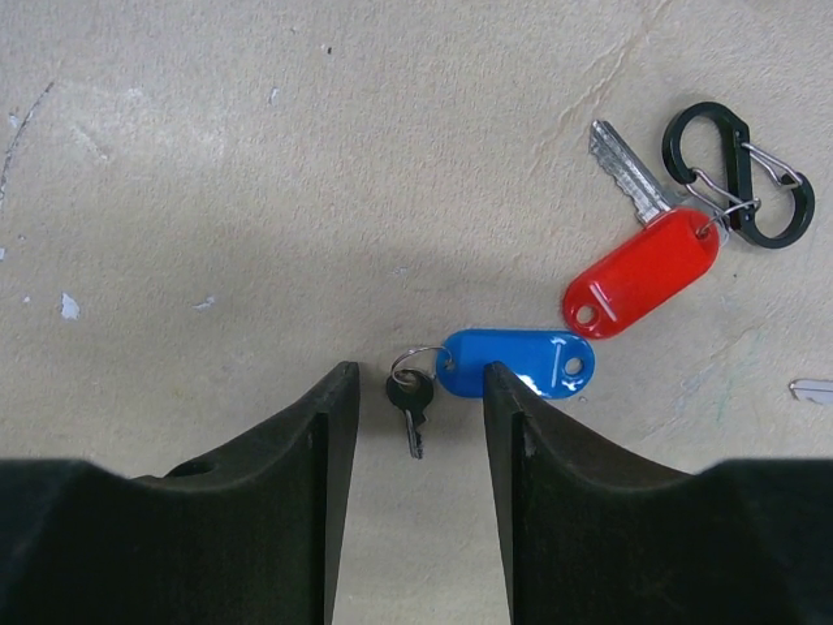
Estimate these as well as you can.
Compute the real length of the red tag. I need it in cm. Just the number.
4.8

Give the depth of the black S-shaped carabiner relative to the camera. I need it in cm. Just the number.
13.6

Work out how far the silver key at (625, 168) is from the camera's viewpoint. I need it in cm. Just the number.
14.0

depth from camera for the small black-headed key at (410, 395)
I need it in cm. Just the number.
15.5

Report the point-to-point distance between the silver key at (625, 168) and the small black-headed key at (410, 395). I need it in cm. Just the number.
8.9

